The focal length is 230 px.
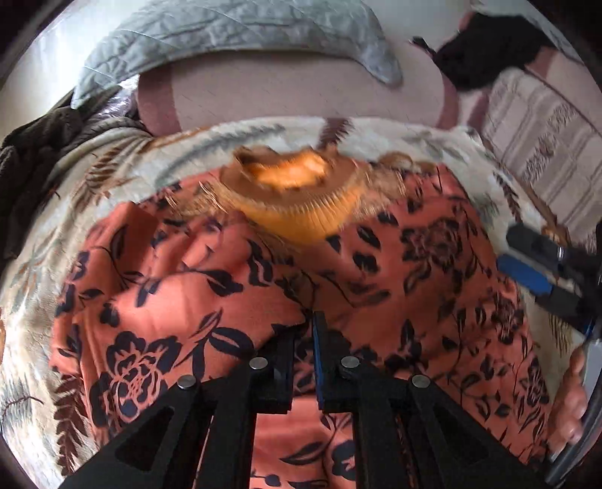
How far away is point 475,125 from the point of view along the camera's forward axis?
458 millimetres

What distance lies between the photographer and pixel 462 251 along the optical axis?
0.192 m

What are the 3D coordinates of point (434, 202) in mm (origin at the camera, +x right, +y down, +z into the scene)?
(154, -66, 229)

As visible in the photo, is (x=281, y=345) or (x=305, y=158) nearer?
(x=281, y=345)

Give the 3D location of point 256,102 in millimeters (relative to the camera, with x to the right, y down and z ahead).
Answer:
(-83, -297, 360)

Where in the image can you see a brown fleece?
[30,158]

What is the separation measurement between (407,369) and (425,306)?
56 millimetres

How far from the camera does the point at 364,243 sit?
20.8 cm

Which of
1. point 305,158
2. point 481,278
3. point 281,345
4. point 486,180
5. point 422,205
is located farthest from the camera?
point 486,180

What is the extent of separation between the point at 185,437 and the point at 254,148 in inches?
11.43

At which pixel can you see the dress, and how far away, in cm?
[395, 286], 18.0 cm

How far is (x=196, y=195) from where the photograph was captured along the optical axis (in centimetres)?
23.0

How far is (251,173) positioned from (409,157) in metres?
0.260

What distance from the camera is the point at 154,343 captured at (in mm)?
116

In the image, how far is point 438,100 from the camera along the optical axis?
398 millimetres

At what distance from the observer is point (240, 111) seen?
366mm

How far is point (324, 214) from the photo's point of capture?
23.1 centimetres

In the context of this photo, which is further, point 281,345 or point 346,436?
point 346,436

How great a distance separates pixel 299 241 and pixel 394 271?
0.090m
